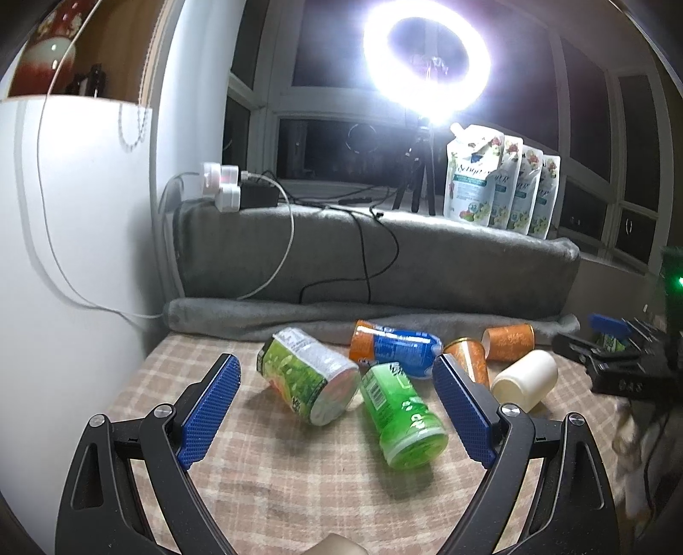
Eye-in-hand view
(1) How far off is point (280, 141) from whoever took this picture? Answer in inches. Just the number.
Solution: 40.9
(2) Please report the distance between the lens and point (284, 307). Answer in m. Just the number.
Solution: 0.413
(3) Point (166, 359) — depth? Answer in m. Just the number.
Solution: 0.329
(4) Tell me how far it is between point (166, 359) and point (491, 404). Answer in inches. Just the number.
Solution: 16.2
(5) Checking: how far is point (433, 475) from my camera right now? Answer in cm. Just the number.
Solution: 20.8
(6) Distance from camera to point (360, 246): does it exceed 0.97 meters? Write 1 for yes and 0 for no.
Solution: 0
